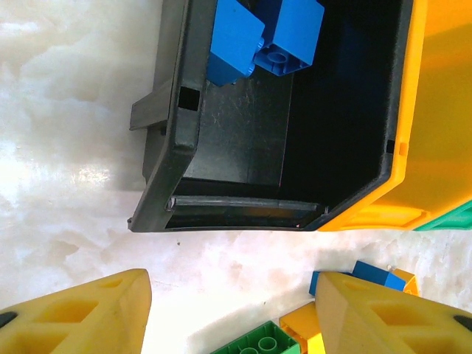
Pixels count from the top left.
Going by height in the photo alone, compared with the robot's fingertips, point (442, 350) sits lower.
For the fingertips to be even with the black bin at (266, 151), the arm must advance 124 mm.
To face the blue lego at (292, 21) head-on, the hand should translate 34 mm to the right and 81 mm up.
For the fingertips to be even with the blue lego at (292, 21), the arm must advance 121 mm.
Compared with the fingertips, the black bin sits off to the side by 23 mm to the right.
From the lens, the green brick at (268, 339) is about 206 mm away.
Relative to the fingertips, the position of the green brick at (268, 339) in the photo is lower.
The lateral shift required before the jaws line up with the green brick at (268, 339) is 25 mm to the right.
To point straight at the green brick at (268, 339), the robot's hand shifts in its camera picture down.
